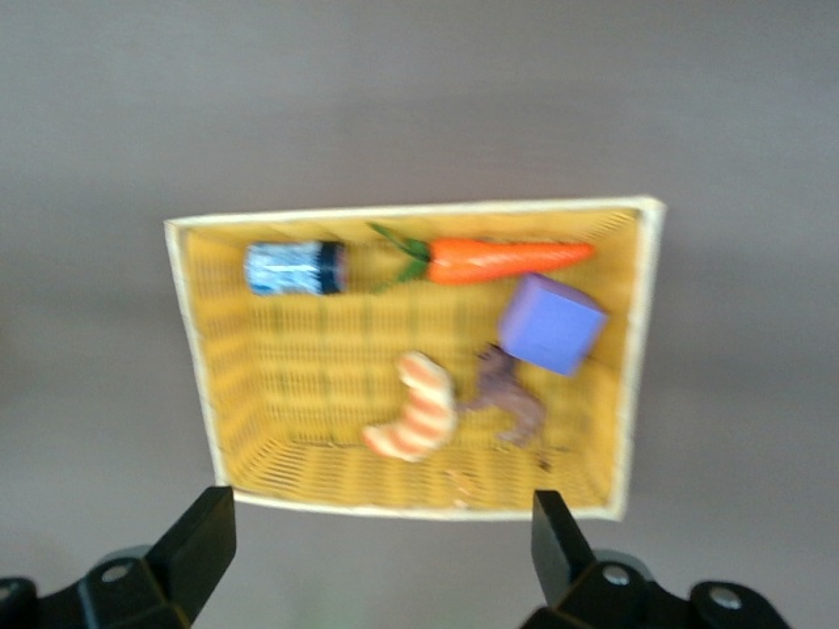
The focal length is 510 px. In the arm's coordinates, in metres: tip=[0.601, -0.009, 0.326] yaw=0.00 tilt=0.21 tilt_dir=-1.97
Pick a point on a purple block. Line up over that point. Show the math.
Purple block: at (552, 321)
Going straight down, the gripper lands at: (433, 285)
Offset right in the picture ~ 0.099 m
Offset up in the picture ~ -0.024 m
Picture right, in the arm's axes = (cos(yaw), sin(yaw)) = (cos(0.00), sin(0.00)) = (1.000, 0.000)
Picture up, in the arm's axes = (-sin(yaw), cos(yaw)) = (0.000, 1.000)
Move = offset right * picture right + offset up * picture up = 0.099 * (1.000, 0.000) + (-0.024) * (0.000, 1.000) = (0.099, -0.024) m
Goal = tip + move = (0.601, -0.009) + (0.099, -0.024) = (0.700, -0.033) m
Distance to move = sqrt(0.099**2 + (-0.024)**2) = 0.102 m
Lined up before the move (within 0.02 m)? 0.102 >= 0.02, so no
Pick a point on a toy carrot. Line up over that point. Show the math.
Toy carrot: at (443, 261)
Going straight down, the gripper lands at: (433, 285)
Offset right in the picture ~ 0.009 m
Offset up in the picture ~ 0.022 m
Picture right, in the arm's axes = (cos(yaw), sin(yaw)) = (cos(0.00), sin(0.00)) = (1.000, 0.000)
Picture up, in the arm's axes = (-sin(yaw), cos(yaw)) = (0.000, 1.000)
Move = offset right * picture right + offset up * picture up = 0.009 * (1.000, 0.000) + 0.022 * (0.000, 1.000) = (0.009, 0.022) m
Goal = tip + move = (0.601, -0.009) + (0.009, 0.022) = (0.610, 0.013) m
Distance to move = sqrt(0.009**2 + 0.022**2) = 0.024 m
Lined up before the move (within 0.02 m)? 0.024 >= 0.02, so no
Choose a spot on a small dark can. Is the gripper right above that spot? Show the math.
Small dark can: at (278, 267)
Going straight down, the gripper lands at: (433, 285)
Offset right in the picture ~ -0.129 m
Offset up in the picture ~ 0.018 m
Picture right, in the arm's axes = (cos(yaw), sin(yaw)) = (cos(0.00), sin(0.00)) = (1.000, 0.000)
Picture up, in the arm's axes = (-sin(yaw), cos(yaw)) = (0.000, 1.000)
Move = offset right * picture right + offset up * picture up = -0.129 * (1.000, 0.000) + 0.018 * (0.000, 1.000) = (-0.129, 0.018) m
Goal = tip + move = (0.601, -0.009) + (-0.129, 0.018) = (0.472, 0.009) m
Distance to move = sqrt((-0.129)**2 + 0.018**2) = 0.130 m
Lined up (within 0.02 m)? 0.130 >= 0.02, so no
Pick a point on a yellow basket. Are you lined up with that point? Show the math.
Yellow basket: at (295, 370)
Going straight down, the gripper lands at: (433, 285)
Offset right in the picture ~ -0.141 m
Offset up in the picture ~ -0.098 m
Picture right, in the arm's axes = (cos(yaw), sin(yaw)) = (cos(0.00), sin(0.00)) = (1.000, 0.000)
Picture up, in the arm's axes = (-sin(yaw), cos(yaw)) = (0.000, 1.000)
Move = offset right * picture right + offset up * picture up = -0.141 * (1.000, 0.000) + (-0.098) * (0.000, 1.000) = (-0.141, -0.098) m
Goal = tip + move = (0.601, -0.009) + (-0.141, -0.098) = (0.460, -0.107) m
Distance to move = sqrt((-0.141)**2 + (-0.098)**2) = 0.172 m
Lined up (within 0.02 m)? 0.172 >= 0.02, so no
